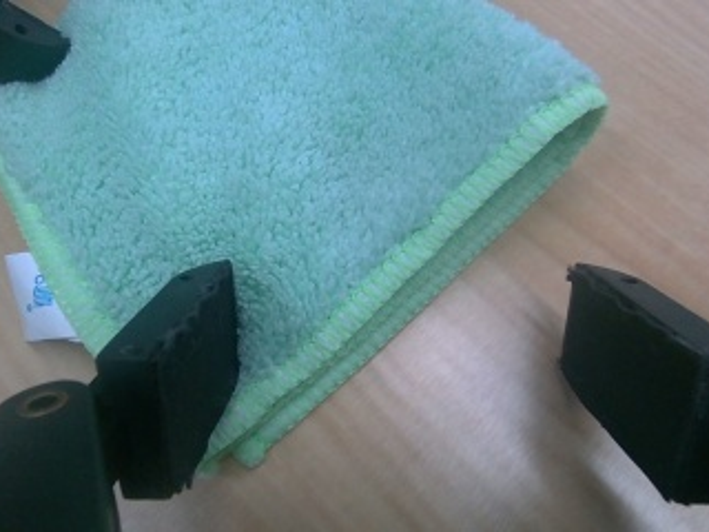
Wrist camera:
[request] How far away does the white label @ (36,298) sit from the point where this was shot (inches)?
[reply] Approximately 4.2 inches
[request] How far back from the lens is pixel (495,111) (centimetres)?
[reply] Approximately 9.2 centimetres
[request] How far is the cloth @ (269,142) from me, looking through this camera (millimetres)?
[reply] Approximately 101 millimetres
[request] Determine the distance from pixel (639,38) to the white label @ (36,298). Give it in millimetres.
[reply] Approximately 179 millimetres
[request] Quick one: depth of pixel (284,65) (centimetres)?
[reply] Approximately 10.9 centimetres
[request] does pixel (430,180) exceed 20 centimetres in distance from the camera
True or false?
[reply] False
